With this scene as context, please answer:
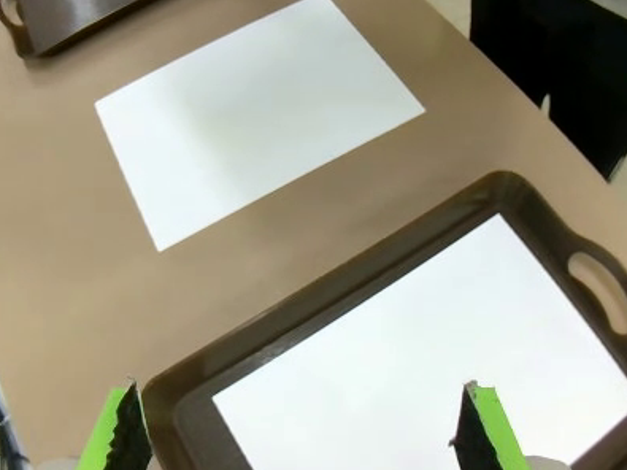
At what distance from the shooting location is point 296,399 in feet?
1.480

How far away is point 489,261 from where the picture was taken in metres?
0.484

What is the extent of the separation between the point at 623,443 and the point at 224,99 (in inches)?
19.97

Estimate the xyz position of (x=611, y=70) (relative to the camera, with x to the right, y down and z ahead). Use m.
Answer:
(0.401, -0.217, 0.673)

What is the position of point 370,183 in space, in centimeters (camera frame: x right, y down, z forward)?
(5.3, -4.8, 53.1)

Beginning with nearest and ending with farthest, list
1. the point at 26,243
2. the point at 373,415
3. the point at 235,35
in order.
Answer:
the point at 373,415 → the point at 26,243 → the point at 235,35

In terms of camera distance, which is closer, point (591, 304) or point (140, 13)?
point (591, 304)

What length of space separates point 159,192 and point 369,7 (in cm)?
32.0

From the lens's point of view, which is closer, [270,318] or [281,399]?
[281,399]

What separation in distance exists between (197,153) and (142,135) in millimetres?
70

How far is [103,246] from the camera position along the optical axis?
53.0 cm

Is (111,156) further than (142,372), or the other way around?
(111,156)

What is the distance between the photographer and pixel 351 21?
0.619m

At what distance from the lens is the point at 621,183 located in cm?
150.9

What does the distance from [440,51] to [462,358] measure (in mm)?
330

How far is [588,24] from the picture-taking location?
0.633m

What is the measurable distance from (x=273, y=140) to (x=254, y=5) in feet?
0.656

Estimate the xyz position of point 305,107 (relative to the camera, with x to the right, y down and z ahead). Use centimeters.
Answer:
(-0.8, -13.0, 57.4)

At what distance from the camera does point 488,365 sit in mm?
448

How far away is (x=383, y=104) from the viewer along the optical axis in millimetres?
567

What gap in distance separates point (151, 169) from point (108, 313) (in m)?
0.154

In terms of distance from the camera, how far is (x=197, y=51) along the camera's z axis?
0.620 meters

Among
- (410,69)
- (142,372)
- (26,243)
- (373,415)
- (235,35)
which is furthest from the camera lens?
(235,35)
